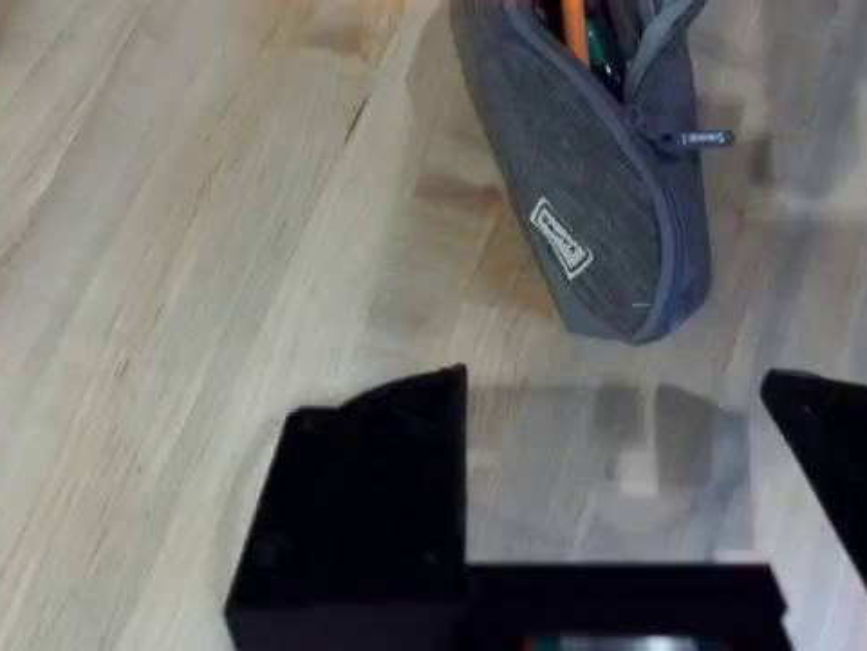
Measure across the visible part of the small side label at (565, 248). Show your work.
Real size ≈ 3.8 cm
Edges: (533, 210), (585, 271)
Size in pixels = √((585 - 533)² + (271 - 210)²) = 80 px
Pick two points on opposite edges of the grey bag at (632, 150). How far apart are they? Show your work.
Real size ≈ 9.3 cm
Edges: (506, 182), (708, 132)
Size in pixels = √((708 - 506)² + (182 - 132)²) = 208 px
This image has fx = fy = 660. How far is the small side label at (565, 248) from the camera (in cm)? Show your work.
Distance from the camera = focal length · real size / size in pixels = 660 · 3.8 / 80 = 31.4 cm
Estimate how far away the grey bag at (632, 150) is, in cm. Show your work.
Distance from the camera = focal length · real size / size in pixels = 660 · 9.3 / 208 = 29.5 cm
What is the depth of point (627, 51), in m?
0.32
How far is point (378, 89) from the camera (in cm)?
36.0
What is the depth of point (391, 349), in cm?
33.2
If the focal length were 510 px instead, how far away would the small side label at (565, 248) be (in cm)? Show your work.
Distance from the camera = focal length · real size / size in pixels = 510 · 3.8 / 80 = 24.2 cm
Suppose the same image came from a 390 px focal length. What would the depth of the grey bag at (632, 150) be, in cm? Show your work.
Distance from the camera = focal length · real size / size in pixels = 390 · 9.3 / 208 = 17.4 cm
